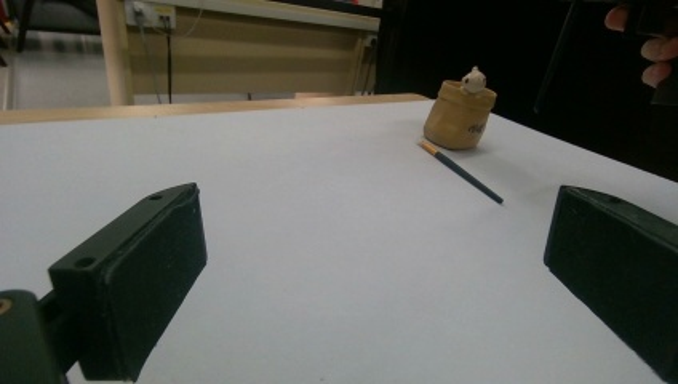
**how long is the tan pot @ x=459, y=114 actually, not in the image
A: 2.5 inches
B: 4.0 inches
C: 1.5 inches**
B

**The tan pot @ x=459, y=114 — how wide is it in reality?
A: 1.4 inches
B: 2.8 inches**
B

**Distance of the tan pot @ x=459, y=114 from the lens?
A: 29.0 inches
B: 17.4 inches**
B

